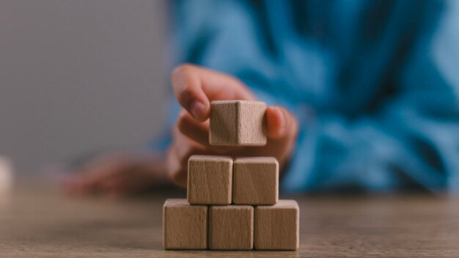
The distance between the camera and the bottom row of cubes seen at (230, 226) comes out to 58 cm.
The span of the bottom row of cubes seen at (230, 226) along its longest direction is 9 cm.
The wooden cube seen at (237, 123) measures 3 cm across.
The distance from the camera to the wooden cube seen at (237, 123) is 58 cm.
